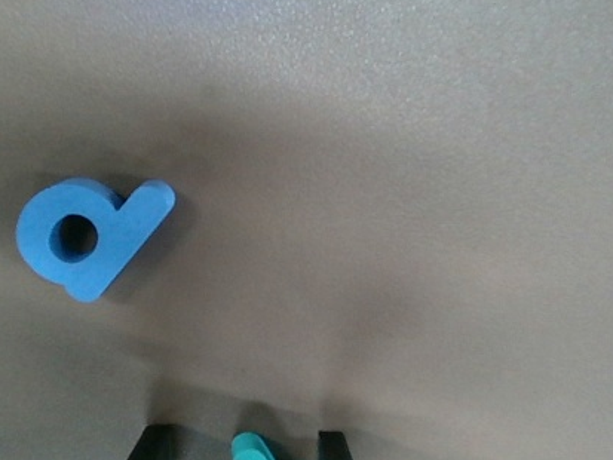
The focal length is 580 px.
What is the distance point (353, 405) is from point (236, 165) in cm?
7.2

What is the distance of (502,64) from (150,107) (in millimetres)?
80

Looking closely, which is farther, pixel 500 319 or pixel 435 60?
pixel 500 319

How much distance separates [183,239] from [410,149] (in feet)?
0.190

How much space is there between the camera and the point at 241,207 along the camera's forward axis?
0.448ft

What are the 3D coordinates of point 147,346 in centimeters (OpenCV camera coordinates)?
(-4.1, 3.0, 14.4)

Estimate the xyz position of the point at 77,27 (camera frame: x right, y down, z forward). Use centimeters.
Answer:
(-4.9, -4.3, 12.2)

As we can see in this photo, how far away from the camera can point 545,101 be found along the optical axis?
0.451ft

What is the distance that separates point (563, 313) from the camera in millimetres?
154

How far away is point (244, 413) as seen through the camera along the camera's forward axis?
152mm

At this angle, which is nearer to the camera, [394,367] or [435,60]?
[435,60]

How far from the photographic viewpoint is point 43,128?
12.7 centimetres

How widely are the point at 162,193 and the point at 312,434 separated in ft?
0.257

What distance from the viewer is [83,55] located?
0.124 meters

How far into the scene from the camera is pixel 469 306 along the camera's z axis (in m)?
0.150

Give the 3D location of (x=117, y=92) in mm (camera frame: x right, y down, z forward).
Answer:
(-42, -30, 127)

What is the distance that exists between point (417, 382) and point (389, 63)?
8.3cm

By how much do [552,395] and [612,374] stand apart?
0.017m

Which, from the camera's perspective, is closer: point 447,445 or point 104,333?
point 104,333

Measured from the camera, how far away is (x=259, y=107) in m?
0.131

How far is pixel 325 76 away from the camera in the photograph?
13.0 centimetres
